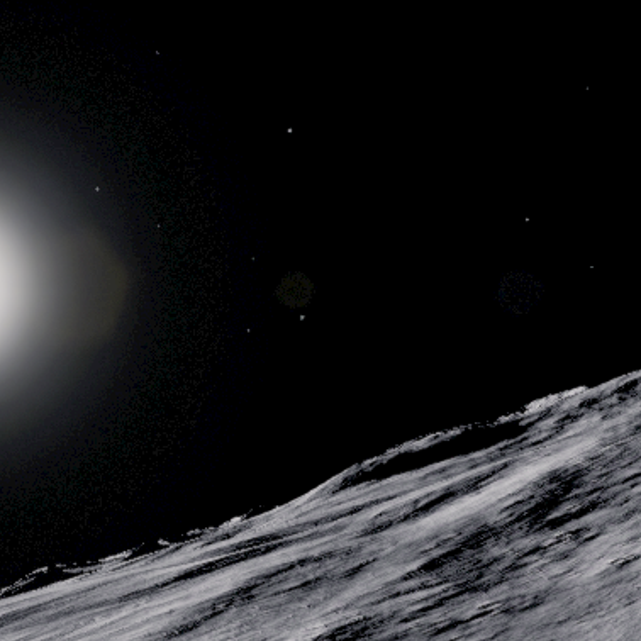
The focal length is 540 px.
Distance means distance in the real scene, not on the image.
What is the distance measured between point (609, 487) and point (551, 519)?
4.36 metres

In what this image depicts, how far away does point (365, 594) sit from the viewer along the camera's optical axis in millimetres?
23233

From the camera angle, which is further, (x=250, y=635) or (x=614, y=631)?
(x=250, y=635)

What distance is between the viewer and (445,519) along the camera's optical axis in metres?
35.3

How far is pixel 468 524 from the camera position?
3050cm

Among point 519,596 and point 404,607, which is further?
point 404,607

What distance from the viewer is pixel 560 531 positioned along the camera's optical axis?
2279cm

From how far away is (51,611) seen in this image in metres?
54.4

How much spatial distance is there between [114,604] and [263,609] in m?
28.0

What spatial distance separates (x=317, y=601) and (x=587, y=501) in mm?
13844

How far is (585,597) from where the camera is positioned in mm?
14257

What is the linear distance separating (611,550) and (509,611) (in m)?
5.45

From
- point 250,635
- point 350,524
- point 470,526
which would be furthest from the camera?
point 350,524

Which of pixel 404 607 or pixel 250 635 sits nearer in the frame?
pixel 404 607

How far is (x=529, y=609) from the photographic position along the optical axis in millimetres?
14747

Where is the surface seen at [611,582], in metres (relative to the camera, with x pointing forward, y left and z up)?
(14.75, -8.34, -7.46)

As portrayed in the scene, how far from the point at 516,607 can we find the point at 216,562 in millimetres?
45820

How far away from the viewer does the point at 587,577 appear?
1600cm

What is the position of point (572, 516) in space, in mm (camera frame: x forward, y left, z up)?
(24598, -12020, -9288)

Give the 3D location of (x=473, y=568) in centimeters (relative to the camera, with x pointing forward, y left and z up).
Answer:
(2189, -643, -1013)

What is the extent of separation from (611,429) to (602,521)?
108 ft

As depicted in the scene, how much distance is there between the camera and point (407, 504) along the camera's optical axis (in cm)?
5410

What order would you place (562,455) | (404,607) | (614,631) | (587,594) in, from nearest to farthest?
(614,631) < (587,594) < (404,607) < (562,455)
